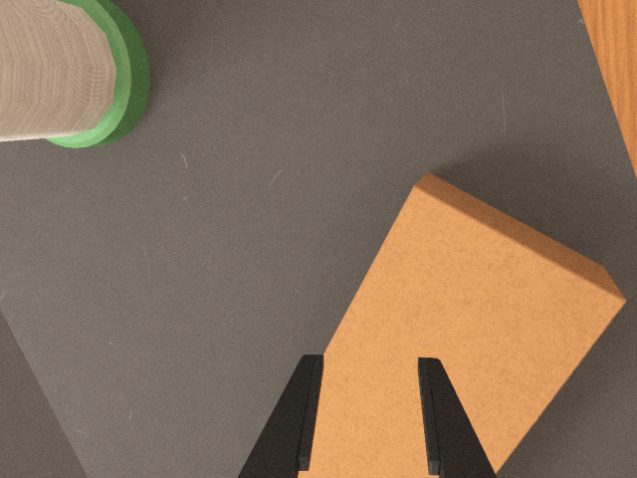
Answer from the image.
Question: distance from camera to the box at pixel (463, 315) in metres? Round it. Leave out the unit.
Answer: 0.23

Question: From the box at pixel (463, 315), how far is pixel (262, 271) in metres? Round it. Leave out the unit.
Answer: 0.14

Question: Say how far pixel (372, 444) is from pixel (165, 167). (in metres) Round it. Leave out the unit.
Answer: 0.20

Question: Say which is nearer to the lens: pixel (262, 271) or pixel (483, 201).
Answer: pixel (483, 201)

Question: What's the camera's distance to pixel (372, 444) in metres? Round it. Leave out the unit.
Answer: 0.26

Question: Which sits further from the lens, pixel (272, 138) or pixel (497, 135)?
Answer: pixel (272, 138)

